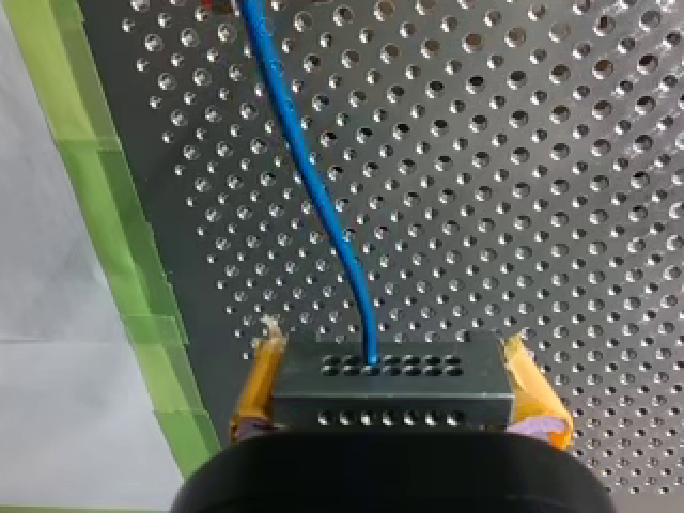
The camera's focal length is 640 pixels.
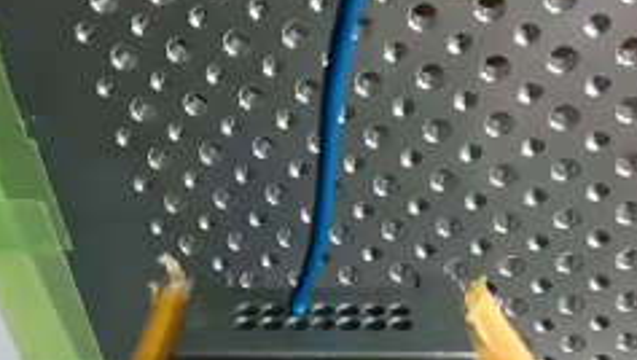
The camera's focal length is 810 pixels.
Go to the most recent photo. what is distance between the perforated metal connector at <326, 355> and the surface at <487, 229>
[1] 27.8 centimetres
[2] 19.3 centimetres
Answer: 2
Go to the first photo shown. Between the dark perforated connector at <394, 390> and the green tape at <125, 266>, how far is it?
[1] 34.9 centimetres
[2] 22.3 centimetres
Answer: 1
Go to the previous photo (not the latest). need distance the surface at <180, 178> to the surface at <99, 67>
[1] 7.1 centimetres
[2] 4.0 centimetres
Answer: 1
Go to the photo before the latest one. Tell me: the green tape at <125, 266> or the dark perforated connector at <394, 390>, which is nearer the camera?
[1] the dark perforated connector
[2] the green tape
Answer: 1
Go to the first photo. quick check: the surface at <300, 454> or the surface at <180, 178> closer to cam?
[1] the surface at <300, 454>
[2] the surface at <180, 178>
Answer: 1
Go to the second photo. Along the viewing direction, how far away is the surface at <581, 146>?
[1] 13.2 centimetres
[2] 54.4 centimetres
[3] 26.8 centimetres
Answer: 3
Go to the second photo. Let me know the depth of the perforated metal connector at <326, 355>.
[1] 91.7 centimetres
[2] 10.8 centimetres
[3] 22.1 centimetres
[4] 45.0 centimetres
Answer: 2
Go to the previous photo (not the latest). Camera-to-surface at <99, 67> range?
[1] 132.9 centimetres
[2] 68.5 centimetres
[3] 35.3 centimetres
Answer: 3
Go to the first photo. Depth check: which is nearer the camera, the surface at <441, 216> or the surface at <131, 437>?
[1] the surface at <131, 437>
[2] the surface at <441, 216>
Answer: 2
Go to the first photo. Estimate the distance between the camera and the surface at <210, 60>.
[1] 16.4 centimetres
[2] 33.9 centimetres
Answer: 2
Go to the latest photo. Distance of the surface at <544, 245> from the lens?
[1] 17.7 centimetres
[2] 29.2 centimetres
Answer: 2
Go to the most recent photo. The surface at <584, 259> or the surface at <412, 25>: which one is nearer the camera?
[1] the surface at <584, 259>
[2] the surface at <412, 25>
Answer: 2
